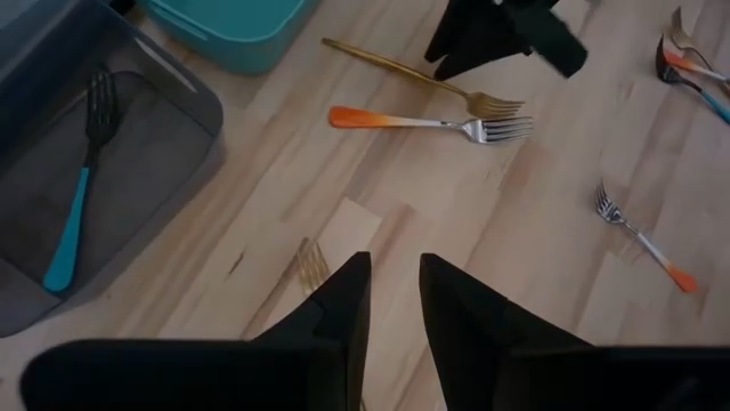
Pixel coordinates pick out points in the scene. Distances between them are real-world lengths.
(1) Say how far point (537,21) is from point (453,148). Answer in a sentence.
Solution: They're about 6.0 in apart.
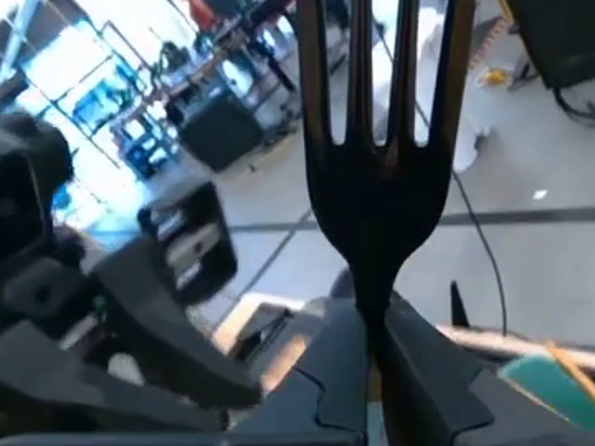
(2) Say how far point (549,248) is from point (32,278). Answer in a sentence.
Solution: They're about 65.8 in apart.
